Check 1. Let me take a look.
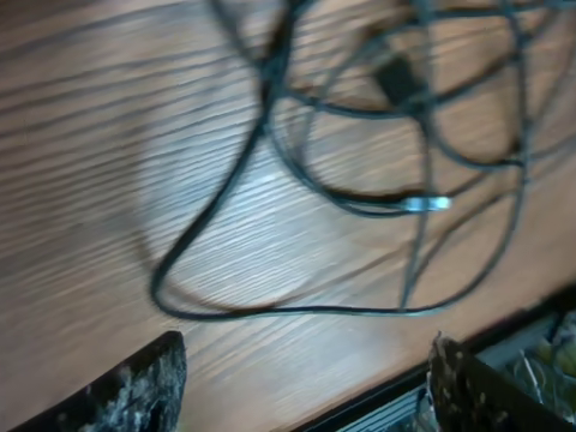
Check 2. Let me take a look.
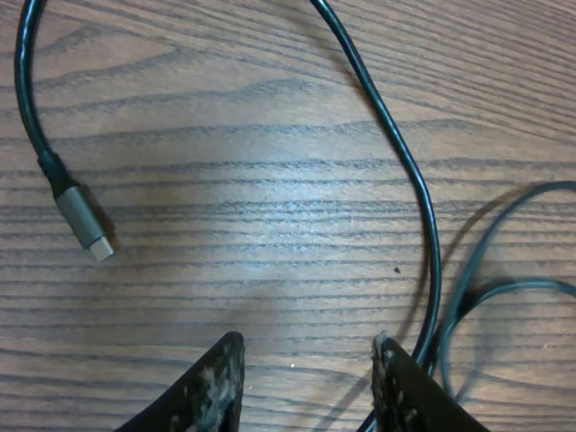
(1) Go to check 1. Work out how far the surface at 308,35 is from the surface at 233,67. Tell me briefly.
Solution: The Euclidean distance from the surface at 308,35 to the surface at 233,67 measures 1.2 in.
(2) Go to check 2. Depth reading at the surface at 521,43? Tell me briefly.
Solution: The depth of the surface at 521,43 is 7.6 in.
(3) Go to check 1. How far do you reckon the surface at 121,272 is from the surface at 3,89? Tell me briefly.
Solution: Between the surface at 121,272 and the surface at 3,89, the distance is 3.5 in.
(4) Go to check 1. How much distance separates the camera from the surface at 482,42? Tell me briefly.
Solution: The surface at 482,42 lies at roughly 6.9 in from the camera.
